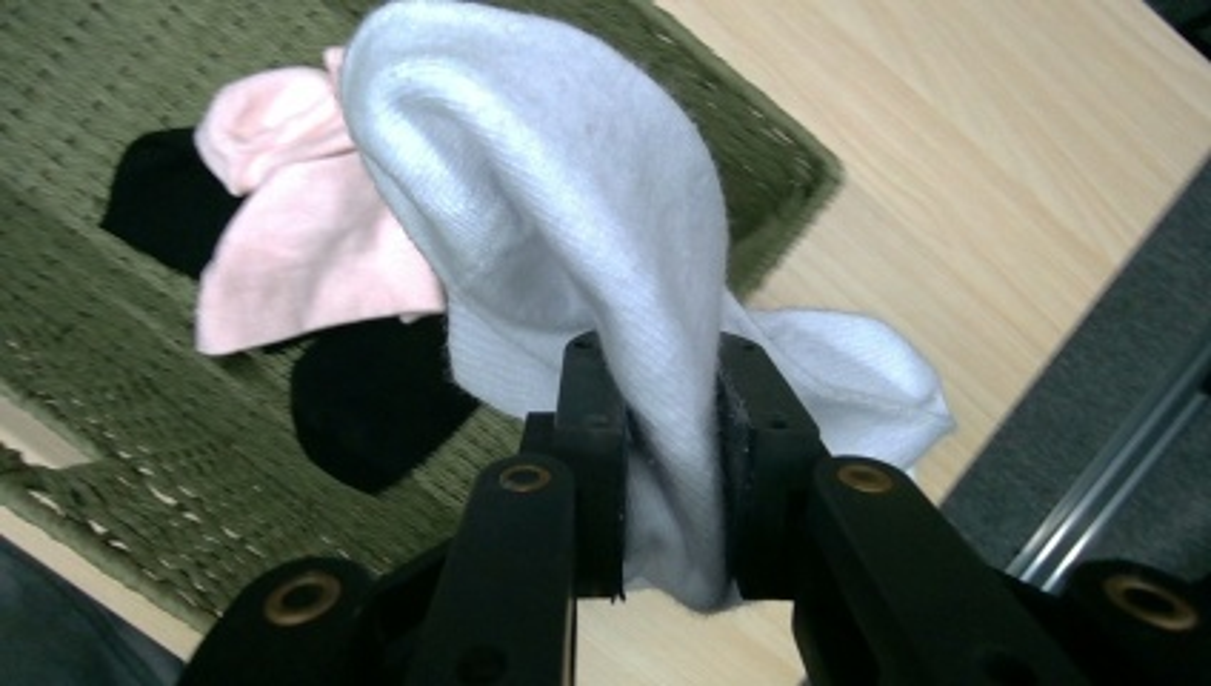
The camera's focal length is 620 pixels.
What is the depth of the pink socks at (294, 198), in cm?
28.9
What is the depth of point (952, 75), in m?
0.336
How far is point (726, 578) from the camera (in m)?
0.087
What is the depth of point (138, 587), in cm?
20.1
